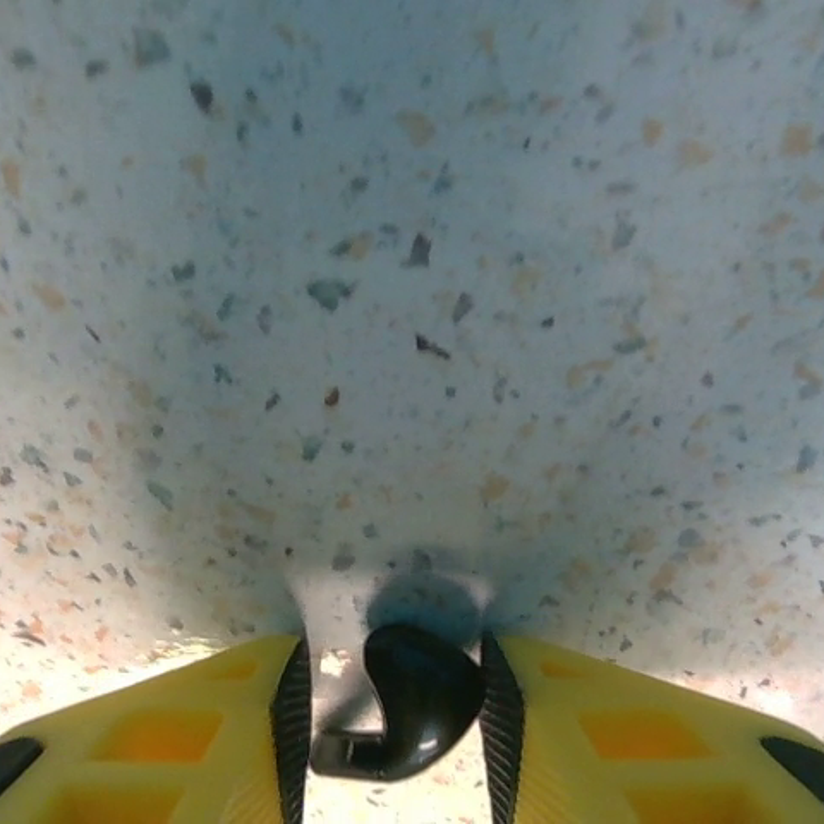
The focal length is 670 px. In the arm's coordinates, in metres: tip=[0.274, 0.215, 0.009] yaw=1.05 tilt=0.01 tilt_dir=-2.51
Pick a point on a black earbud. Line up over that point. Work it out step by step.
Black earbud: at (414, 694)
Going straight down, the gripper lands at: (395, 668)
Offset right in the image ≈ 0.003 m
Offset up in the image ≈ 0.003 m
Image right, in the arm's axes = (cos(yaw), sin(yaw)) = (cos(1.05), sin(1.05)) = (0.498, 0.867)
Image up, in the arm's axes = (-sin(yaw), cos(yaw)) = (-0.867, 0.498)
Move = offset right × image right + offset up × image up = 0.003 × (0.498, 0.867) + 0.003 × (-0.867, 0.498) = (-0.001, 0.004) m
New position = tip + move = (0.274, 0.215) + (-0.001, 0.004) = (0.273, 0.219) m
Distance to move = √((-0.001)² + 0.004²) = 0.004 m
Lined up before the move (within 0.02 m)? 0.004 < 0.02, so yes
